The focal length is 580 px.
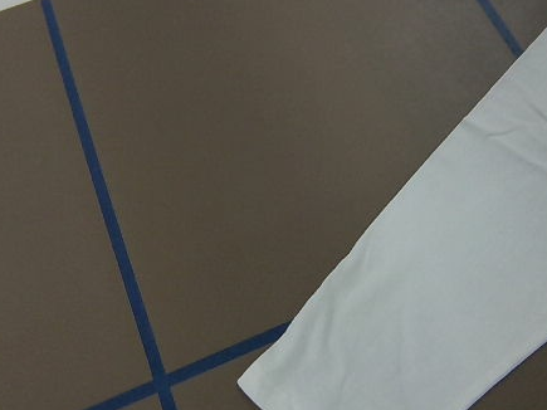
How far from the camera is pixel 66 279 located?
1.554 ft

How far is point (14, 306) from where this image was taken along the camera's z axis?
1.533ft

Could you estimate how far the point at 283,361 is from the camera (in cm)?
45.0

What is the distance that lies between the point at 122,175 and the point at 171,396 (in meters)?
0.189

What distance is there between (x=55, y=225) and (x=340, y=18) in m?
0.325

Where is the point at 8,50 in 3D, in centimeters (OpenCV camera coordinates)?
(-25.7, -14.9, 56.9)

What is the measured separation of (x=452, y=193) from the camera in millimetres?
497

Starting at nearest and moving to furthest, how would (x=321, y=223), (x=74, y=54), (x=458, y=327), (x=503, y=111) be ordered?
(x=458, y=327) < (x=321, y=223) < (x=503, y=111) < (x=74, y=54)

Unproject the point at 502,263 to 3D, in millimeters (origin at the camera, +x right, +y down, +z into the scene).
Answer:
(186, 48, 473)

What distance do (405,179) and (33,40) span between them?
38.1cm

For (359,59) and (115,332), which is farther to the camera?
(359,59)

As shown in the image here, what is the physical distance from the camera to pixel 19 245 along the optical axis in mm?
487

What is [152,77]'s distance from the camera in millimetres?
544

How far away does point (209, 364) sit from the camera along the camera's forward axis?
449mm

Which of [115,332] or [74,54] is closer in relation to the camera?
[115,332]

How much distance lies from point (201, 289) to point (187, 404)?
86 mm

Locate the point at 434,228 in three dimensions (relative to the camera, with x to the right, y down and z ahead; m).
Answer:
(0.134, 0.019, 0.485)

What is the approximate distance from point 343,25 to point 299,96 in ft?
0.296

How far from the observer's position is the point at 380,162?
50.6cm

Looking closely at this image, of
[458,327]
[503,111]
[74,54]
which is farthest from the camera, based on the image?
[74,54]

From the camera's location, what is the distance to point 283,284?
468mm

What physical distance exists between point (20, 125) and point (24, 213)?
8.8 cm

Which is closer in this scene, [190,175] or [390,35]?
[190,175]
